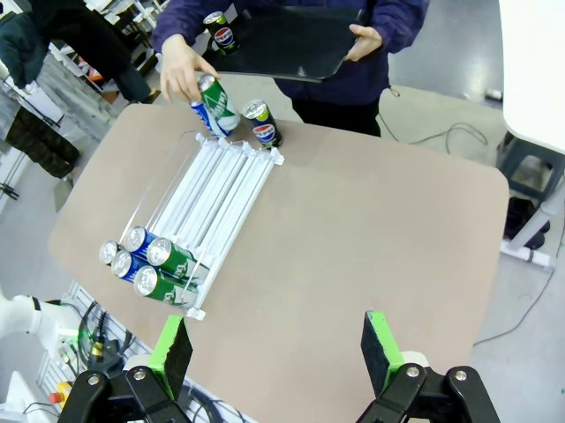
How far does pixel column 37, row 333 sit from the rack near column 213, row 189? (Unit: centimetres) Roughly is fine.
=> 71 cm
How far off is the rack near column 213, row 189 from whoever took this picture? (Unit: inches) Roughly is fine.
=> 28 in
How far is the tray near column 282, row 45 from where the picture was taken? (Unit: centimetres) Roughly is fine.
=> 64 cm
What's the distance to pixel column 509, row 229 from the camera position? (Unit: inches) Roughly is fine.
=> 48 in
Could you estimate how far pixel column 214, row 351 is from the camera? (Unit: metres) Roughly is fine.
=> 0.56 m
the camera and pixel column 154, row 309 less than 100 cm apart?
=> yes
